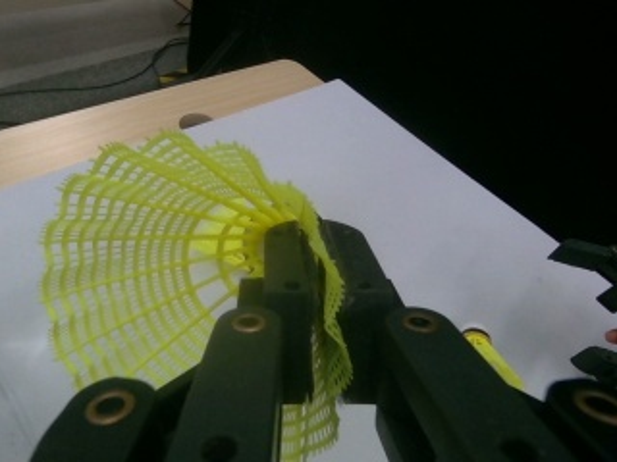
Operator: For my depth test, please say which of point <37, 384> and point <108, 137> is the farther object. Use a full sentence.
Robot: Depth comparison of point <37, 384> and point <108, 137>: the farther is point <108, 137>.
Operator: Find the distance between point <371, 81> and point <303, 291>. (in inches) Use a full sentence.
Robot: Between point <371, 81> and point <303, 291>, the distance is 49.9 in.
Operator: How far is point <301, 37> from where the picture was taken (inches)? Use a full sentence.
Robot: From the viewpoint of this photo, point <301, 37> is 57.3 in away.
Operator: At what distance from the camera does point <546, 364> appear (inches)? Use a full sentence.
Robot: Measured from the camera, point <546, 364> is 16.5 in away.
